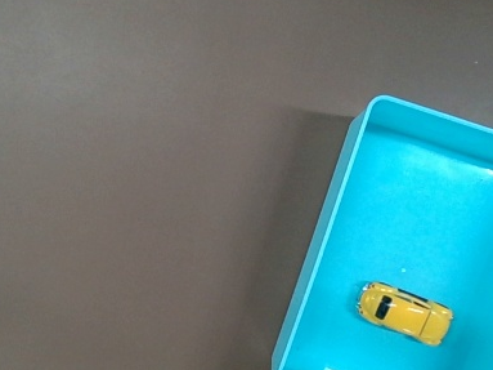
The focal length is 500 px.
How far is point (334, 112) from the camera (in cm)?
55.0
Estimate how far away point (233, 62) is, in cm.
54.5
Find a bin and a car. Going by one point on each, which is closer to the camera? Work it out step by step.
Bin: pixel (314, 259), depth ≈ 47.7 cm
Car: pixel (406, 313), depth ≈ 53.5 cm
Comparison: 47.7 < 53.5
Closer to the camera: bin
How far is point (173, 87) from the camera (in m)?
0.549
